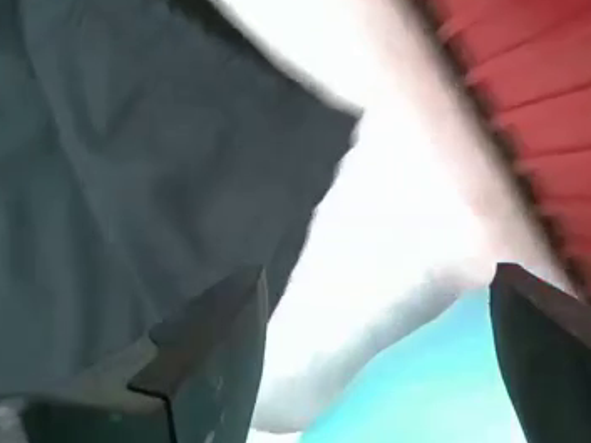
Input: Which is closer to the camera if you compare the spot at (421, 407) and the spot at (256, 213)?
A. the spot at (421, 407) B. the spot at (256, 213)
Output: A. the spot at (421, 407)
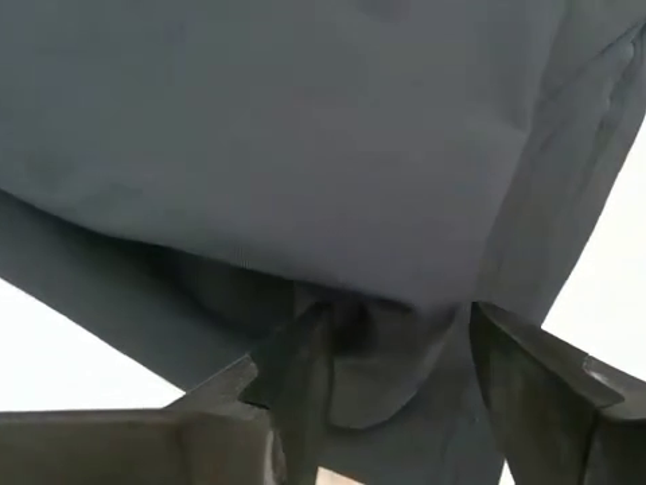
Input: Which is closer to the camera if you compare the spot at (151, 116) and the spot at (603, 173)?
A. the spot at (603, 173) B. the spot at (151, 116)
Output: B. the spot at (151, 116)
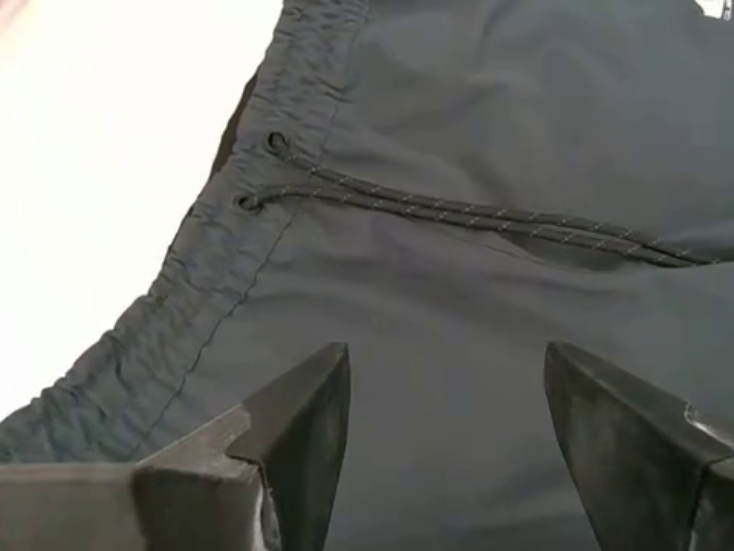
Input: Which is closer to the camera if you compare the spot at (19, 251) and the spot at (535, 515)?
A. the spot at (535, 515) B. the spot at (19, 251)
Output: A. the spot at (535, 515)
